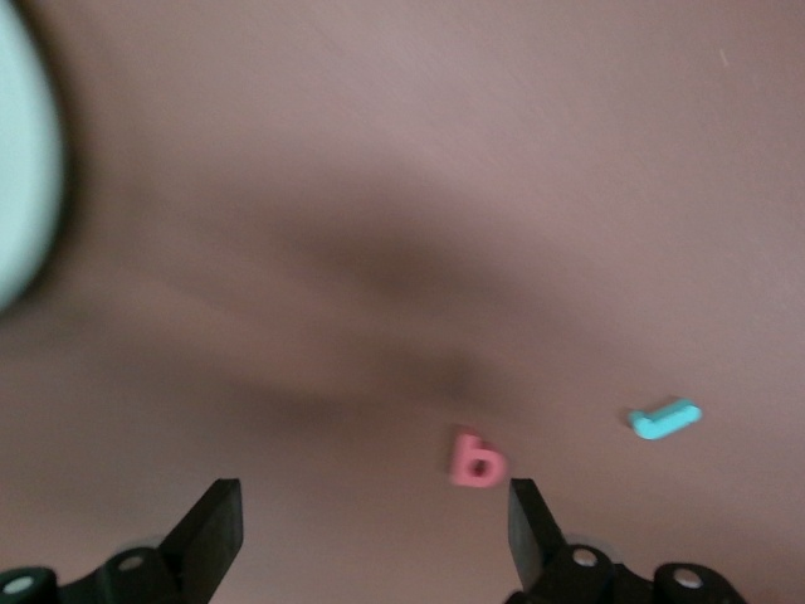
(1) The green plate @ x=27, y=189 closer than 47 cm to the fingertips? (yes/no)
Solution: yes
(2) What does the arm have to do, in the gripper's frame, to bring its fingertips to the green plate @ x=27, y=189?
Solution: 14.9 cm to the left, then 10.8 cm up, then 4.8 cm forward
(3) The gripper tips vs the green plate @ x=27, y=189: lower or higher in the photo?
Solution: lower
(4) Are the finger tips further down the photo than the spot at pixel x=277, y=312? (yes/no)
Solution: yes
